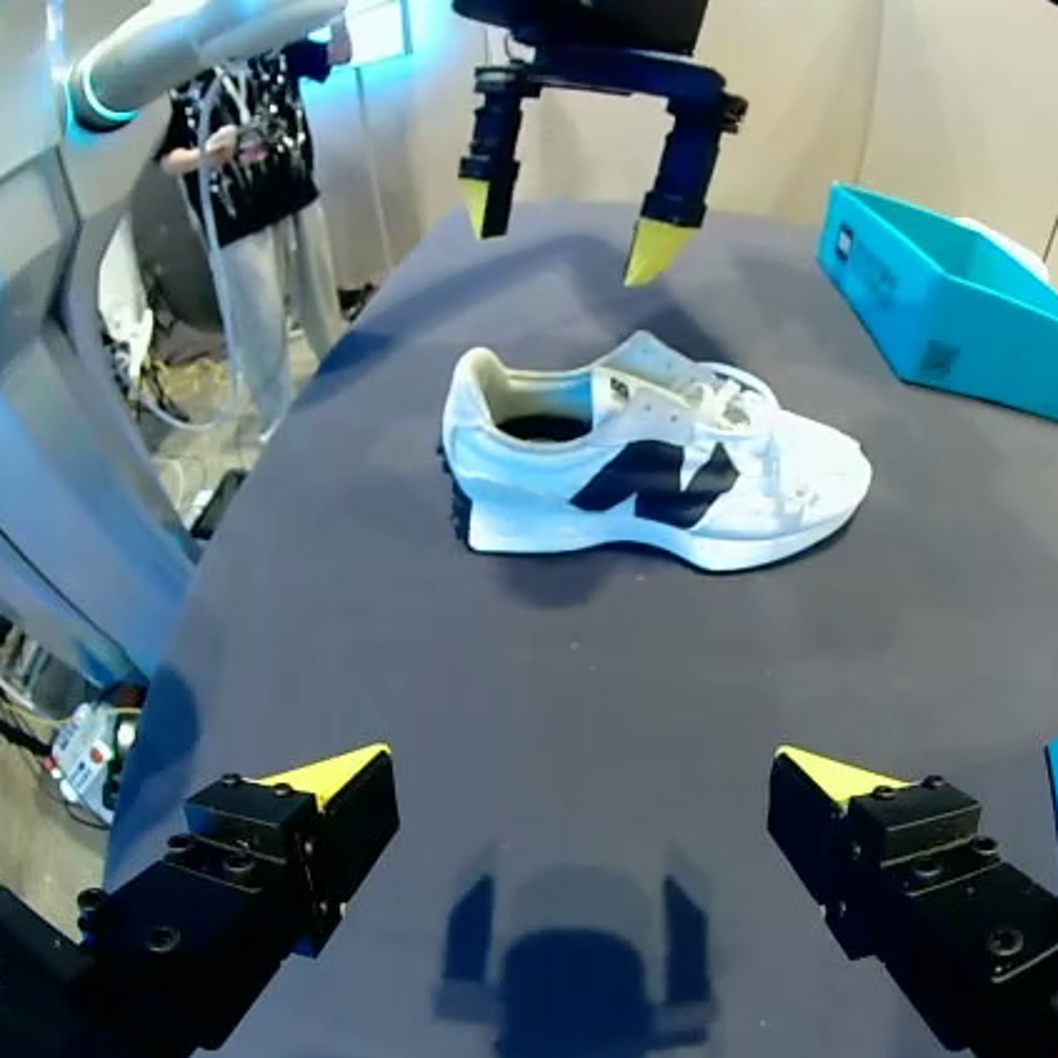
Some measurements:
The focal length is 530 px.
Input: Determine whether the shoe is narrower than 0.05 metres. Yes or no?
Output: no
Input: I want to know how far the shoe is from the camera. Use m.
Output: ~0.292 metres
